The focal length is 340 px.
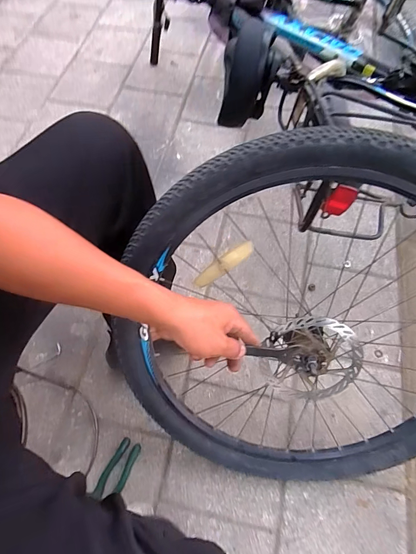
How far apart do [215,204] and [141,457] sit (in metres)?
0.57

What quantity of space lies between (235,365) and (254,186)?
0.843ft

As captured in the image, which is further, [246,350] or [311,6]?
[311,6]

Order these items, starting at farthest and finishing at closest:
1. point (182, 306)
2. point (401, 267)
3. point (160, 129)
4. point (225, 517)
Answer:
point (160, 129), point (401, 267), point (225, 517), point (182, 306)

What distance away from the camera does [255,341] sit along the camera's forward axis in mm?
478

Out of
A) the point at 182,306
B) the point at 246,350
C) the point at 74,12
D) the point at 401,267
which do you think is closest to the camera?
the point at 182,306

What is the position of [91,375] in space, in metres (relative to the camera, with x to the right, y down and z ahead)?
(-0.275, 0.232, 0.793)

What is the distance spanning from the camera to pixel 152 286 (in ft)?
1.29

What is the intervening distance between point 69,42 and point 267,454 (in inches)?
63.37

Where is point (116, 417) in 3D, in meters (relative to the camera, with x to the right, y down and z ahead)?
(-0.207, 0.317, 0.760)

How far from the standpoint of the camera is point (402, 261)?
2.975 feet

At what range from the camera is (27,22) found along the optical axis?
1436mm

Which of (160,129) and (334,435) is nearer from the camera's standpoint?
(334,435)

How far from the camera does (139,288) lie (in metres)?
0.38

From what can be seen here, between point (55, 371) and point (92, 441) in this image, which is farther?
point (55, 371)

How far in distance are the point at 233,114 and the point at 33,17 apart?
4.240 feet

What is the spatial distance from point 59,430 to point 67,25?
164.3 cm

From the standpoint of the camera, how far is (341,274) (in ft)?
2.97

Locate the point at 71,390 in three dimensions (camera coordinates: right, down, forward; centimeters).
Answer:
(-31.8, 26.3, 78.0)

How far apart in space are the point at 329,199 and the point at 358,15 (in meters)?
1.14

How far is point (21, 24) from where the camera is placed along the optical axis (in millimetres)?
1434

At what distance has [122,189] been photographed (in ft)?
1.75

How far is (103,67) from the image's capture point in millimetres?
1330
